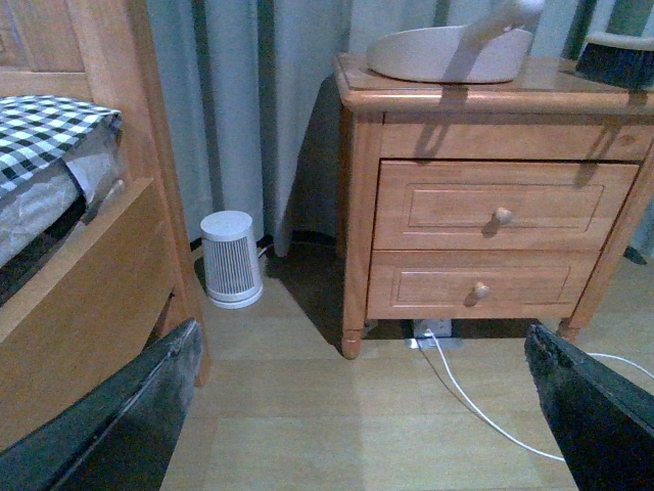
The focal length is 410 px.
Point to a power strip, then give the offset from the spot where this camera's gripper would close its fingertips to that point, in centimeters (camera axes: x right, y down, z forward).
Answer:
(434, 329), offset (21.9, 14.3, 75.1)

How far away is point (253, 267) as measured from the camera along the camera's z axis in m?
0.908

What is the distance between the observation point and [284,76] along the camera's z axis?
83.6cm

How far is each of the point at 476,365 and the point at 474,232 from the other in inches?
11.42

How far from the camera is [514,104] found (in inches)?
20.85

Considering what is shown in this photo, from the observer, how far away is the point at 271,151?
0.955 metres

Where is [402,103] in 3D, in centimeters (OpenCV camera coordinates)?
(9.8, -18.9, 52.3)

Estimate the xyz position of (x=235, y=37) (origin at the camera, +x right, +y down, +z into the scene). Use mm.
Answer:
(-180, -423, 802)

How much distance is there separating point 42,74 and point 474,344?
2.708 feet

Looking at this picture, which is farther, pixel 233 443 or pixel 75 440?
pixel 233 443

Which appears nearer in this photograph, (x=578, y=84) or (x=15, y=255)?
(x=15, y=255)

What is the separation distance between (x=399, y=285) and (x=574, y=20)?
650 millimetres

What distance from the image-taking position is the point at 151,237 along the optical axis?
19.86 inches

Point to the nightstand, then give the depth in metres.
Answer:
[358, 114], 0.552 metres

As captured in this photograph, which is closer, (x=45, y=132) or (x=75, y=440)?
(x=75, y=440)

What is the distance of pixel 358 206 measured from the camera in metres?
0.611

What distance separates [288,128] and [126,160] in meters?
0.459

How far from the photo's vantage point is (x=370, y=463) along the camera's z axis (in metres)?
0.625

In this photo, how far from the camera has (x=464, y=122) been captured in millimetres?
551
